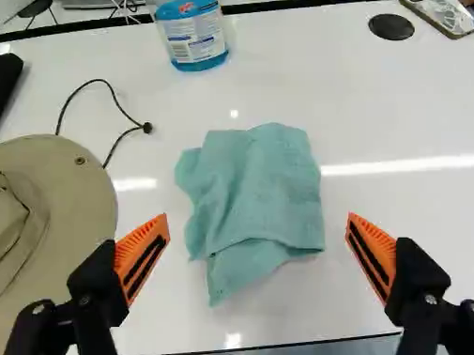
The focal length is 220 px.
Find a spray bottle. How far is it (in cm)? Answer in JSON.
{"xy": [189, 21], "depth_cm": 34.5}
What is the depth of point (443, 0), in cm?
47.6
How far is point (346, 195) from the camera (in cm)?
30.0
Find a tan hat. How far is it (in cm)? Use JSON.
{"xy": [29, 228], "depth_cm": 26.2}
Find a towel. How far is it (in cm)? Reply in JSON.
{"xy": [255, 199], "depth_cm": 25.0}
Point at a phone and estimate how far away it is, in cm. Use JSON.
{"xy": [440, 13], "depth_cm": 45.6}
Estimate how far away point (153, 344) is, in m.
0.235
